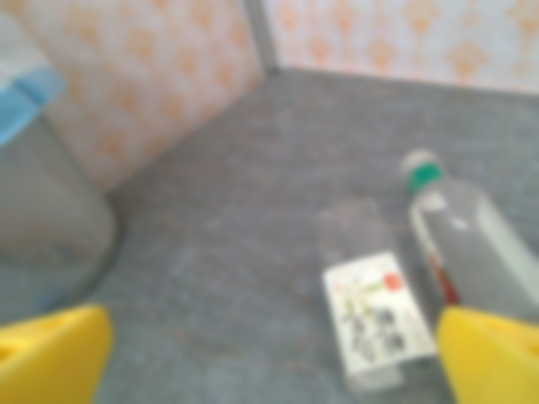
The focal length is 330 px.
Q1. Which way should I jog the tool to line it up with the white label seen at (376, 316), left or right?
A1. right

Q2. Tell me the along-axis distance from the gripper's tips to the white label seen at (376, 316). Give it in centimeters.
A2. 10.1

